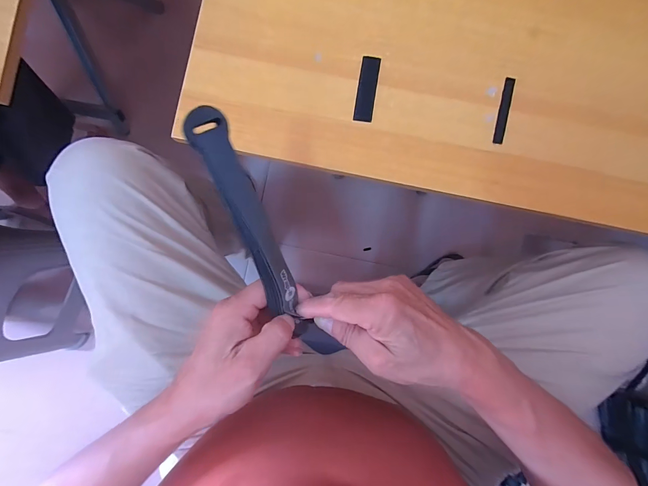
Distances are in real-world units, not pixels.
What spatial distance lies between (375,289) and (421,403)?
8.68 inches

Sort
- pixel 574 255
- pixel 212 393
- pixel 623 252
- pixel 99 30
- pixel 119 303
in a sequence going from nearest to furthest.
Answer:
pixel 212 393 → pixel 119 303 → pixel 623 252 → pixel 574 255 → pixel 99 30

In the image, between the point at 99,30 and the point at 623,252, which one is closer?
the point at 623,252

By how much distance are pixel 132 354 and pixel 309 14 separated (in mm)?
396

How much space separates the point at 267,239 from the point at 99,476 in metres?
0.216

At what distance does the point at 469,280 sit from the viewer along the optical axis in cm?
54.9

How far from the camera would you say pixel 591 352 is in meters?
0.364

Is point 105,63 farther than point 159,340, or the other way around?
point 105,63

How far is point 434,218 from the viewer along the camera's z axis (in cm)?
79.7

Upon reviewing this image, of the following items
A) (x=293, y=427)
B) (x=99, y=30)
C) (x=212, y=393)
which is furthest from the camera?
(x=99, y=30)

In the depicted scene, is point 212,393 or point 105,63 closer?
point 212,393

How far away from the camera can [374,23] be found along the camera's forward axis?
319 millimetres

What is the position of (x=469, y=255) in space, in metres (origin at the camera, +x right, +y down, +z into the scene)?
(0.359, 0.029, 0.780)

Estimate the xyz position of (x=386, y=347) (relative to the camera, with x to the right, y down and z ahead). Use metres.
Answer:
(0.048, 0.080, 0.242)

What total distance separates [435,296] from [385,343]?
41.3 cm

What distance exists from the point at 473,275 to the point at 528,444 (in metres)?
0.342

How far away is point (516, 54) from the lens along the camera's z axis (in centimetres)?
32.6

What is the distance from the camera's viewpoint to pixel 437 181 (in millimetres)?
324

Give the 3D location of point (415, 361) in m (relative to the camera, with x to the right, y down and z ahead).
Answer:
(0.069, 0.089, 0.237)

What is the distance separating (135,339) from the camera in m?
0.313

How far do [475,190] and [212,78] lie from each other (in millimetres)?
293

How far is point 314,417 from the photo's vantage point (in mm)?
278

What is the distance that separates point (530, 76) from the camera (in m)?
0.324
